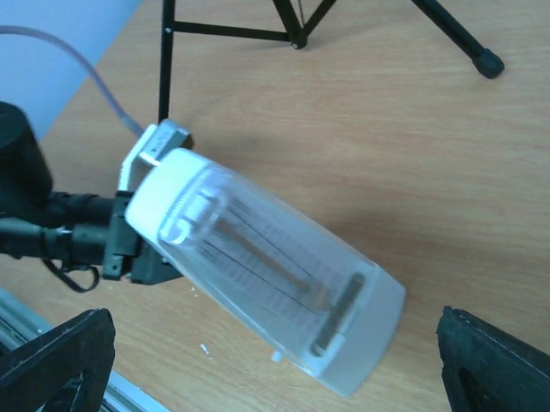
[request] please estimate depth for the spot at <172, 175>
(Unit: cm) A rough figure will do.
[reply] 14
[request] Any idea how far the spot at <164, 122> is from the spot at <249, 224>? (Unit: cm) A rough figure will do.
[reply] 18
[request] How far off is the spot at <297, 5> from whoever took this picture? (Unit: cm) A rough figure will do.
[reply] 51
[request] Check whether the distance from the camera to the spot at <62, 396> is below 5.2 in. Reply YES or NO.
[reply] YES
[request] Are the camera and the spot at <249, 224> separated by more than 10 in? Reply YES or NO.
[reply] NO
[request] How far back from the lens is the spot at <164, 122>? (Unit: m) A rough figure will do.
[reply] 0.29
